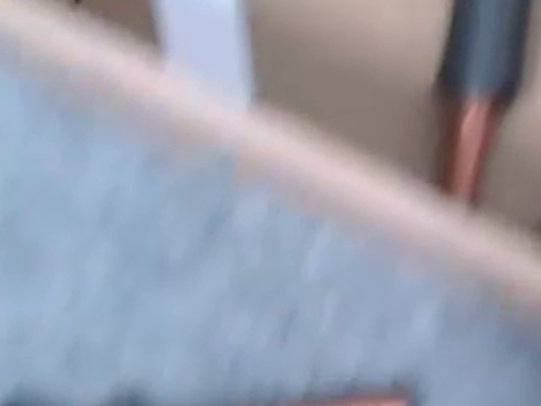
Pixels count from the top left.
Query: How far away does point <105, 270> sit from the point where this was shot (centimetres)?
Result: roughly 20.6 cm
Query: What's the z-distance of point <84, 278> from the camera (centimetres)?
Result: roughly 20.6 cm
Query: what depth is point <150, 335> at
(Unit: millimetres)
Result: roughly 205 mm
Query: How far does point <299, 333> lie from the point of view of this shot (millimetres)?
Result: roughly 204 mm
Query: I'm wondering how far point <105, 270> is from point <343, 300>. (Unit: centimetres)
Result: roughly 5.2 cm
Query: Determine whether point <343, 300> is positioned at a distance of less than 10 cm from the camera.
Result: no
